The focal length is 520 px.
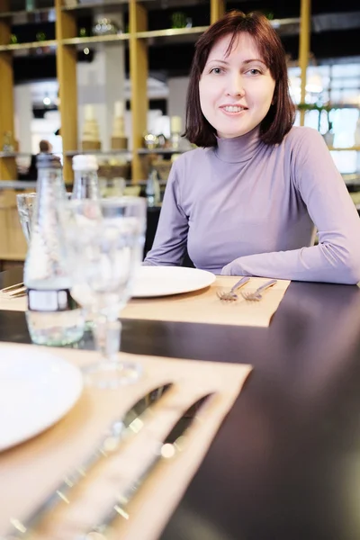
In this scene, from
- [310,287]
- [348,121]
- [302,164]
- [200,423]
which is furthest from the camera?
[348,121]

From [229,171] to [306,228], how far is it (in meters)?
0.27

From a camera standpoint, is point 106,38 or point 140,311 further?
point 106,38

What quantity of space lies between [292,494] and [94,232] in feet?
0.90

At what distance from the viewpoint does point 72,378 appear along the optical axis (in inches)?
19.0

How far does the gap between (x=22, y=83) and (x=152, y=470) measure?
541 centimetres

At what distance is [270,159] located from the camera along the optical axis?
56.4 inches

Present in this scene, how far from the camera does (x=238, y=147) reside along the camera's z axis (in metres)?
1.47

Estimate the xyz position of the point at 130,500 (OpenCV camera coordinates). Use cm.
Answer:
(-3, 14, 32)

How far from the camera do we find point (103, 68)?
182 inches

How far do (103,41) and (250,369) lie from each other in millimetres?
4322

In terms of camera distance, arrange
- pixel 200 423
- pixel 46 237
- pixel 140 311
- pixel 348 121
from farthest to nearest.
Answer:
pixel 348 121, pixel 140 311, pixel 46 237, pixel 200 423

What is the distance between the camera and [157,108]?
534 centimetres

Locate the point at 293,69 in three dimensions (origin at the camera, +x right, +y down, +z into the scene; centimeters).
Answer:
(87, -154, 397)

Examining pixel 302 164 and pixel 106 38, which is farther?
pixel 106 38

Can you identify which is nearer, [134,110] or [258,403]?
[258,403]

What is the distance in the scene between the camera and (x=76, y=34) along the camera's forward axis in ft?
14.6

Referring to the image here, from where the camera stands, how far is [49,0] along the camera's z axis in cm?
436

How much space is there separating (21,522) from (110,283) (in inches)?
9.6

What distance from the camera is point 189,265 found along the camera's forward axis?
73.6 inches

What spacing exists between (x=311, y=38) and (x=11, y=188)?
2877 millimetres

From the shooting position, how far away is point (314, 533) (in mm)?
296

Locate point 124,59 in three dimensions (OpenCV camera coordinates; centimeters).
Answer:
(-49, -187, 461)
